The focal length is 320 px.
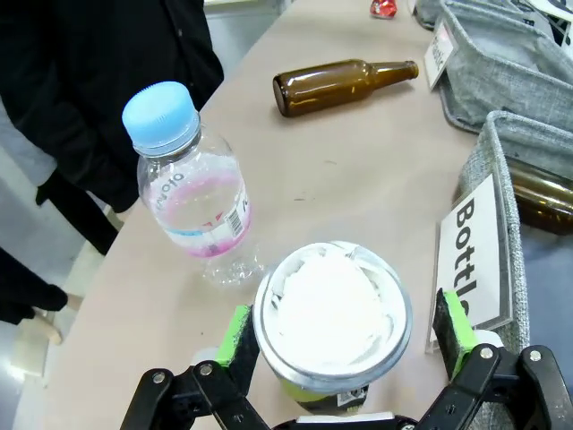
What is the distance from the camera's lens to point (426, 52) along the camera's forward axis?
17.46 inches

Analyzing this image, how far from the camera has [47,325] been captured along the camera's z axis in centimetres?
107.4

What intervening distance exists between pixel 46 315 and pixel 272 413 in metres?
1.451

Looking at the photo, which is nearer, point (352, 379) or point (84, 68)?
point (352, 379)

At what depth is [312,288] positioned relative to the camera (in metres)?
0.111

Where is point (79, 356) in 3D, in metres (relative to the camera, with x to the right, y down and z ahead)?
(-0.179, 0.118, 0.222)

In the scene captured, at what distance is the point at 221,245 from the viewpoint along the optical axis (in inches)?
7.11

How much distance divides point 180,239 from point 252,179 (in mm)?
163

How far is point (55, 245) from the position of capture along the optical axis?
1477 mm

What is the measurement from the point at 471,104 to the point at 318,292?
1.096 feet

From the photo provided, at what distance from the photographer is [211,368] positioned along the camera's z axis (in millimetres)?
94

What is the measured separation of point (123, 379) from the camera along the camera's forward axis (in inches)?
8.31

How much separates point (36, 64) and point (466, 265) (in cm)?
54.0

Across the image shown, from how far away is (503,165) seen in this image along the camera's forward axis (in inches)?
7.84

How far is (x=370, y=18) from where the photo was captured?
58.8cm

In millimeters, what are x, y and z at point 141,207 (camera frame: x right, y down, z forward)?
(-152, -13, 316)

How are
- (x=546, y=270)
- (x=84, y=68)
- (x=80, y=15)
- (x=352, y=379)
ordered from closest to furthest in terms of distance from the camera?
(x=352, y=379), (x=546, y=270), (x=80, y=15), (x=84, y=68)

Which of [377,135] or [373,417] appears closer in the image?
[373,417]

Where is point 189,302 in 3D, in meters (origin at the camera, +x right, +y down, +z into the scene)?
(-0.079, 0.067, 0.250)

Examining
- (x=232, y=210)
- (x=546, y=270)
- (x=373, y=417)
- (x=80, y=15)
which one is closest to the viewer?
(x=373, y=417)

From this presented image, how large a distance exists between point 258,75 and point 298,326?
0.433m

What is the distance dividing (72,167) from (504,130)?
0.588 metres
